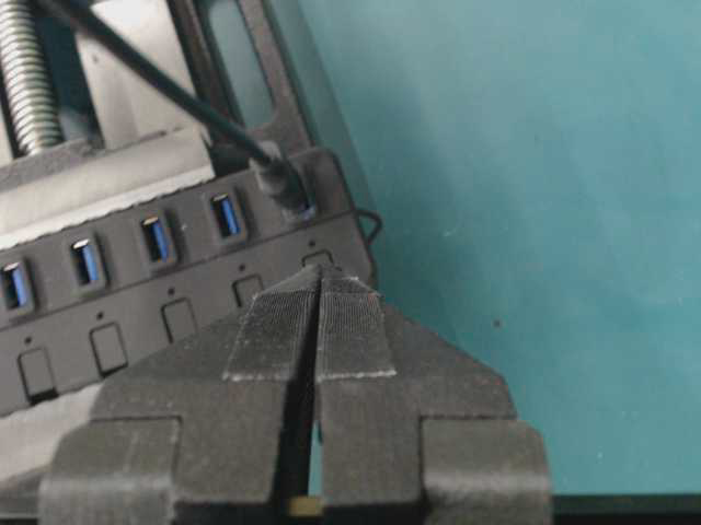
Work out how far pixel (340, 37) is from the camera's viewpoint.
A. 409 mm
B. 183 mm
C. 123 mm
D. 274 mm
D. 274 mm
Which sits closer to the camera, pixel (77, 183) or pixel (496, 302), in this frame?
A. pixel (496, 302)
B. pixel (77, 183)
B. pixel (77, 183)
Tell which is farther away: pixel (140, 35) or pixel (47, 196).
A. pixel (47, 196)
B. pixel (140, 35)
B. pixel (140, 35)
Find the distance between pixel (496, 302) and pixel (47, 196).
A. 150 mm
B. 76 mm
A. 150 mm
